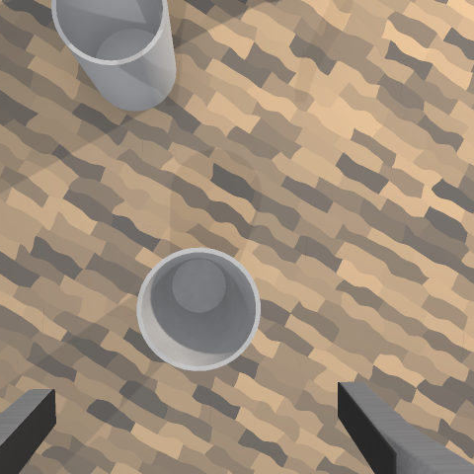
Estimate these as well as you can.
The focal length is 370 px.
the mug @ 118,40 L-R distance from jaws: 8 cm to the left
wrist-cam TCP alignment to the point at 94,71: 8 cm to the left, then 16 cm up
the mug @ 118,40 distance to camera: 33 cm
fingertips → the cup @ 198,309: 21 cm
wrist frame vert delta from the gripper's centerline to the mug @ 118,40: 22 cm up
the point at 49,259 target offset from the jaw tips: 14 cm to the left, then 3 cm up, then 21 cm forward
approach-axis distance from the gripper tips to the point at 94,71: 14 cm
